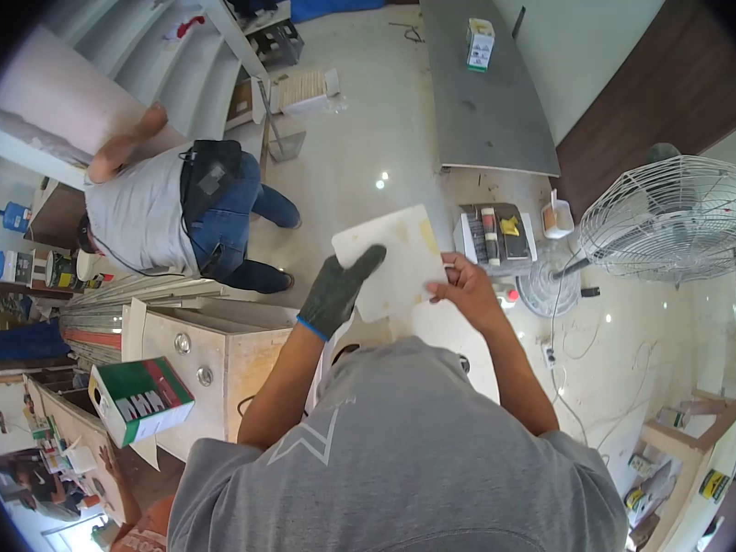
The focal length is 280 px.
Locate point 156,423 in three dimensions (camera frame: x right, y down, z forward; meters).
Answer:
(-0.451, 0.299, 0.406)

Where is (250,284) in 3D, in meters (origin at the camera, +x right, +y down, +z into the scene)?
(-0.535, 0.036, 1.214)

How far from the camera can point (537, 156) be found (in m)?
0.866

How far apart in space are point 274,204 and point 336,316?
1109 millimetres

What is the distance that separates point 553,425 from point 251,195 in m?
0.845

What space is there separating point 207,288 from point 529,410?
1.748 metres

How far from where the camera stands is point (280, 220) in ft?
4.515

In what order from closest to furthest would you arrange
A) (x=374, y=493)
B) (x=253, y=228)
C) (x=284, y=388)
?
1. (x=374, y=493)
2. (x=284, y=388)
3. (x=253, y=228)

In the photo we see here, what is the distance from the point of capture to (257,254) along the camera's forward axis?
1.499 meters

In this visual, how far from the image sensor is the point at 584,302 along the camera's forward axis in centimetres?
117.5

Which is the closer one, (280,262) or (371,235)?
(371,235)

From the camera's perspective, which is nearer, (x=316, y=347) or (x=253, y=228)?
(x=316, y=347)

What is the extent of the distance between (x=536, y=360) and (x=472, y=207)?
83.7 cm

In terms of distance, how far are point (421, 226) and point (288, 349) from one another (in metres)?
0.244

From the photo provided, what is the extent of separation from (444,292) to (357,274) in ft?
0.409

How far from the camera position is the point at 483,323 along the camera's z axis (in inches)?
14.54

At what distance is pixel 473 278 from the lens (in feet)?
1.231

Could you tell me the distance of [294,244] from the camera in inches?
58.01

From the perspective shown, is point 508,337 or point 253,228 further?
point 253,228

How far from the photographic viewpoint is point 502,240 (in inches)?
41.62

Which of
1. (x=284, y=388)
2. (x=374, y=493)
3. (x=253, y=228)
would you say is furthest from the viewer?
(x=253, y=228)

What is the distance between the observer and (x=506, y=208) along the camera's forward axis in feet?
3.578

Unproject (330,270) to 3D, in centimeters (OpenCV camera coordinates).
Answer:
(-4.9, -0.7, 36.6)
